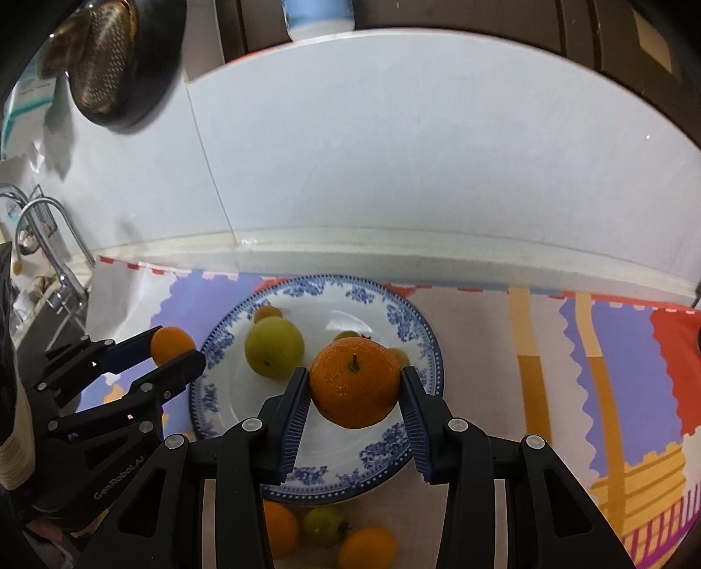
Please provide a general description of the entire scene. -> Black gripper jaws hold an orange fruit above a white plate with a blue floral pattern, on which other fruits rest. The plate sits on a colorful patterned cloth in front of a pale wall, with more fruits near the bottom edge. A second black gripper and a metal faucet appear on the left.
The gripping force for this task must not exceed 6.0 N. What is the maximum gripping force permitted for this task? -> 6.0 N
What is the true 3D distance from the bigger stemmed orange at (355, 383) to the blue-and-white plate at (420, 332) in cm? Return JSON. -> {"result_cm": 14.1}
how far away is the surface at (480, 293) from the camera in this shot
Report lengths in cm. Return JSON. -> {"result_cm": 25.0}
closer one? the blue-and-white plate at (420, 332) / the bigger stemmed orange at (355, 383)
Return JSON. -> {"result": "bigger stemmed orange"}
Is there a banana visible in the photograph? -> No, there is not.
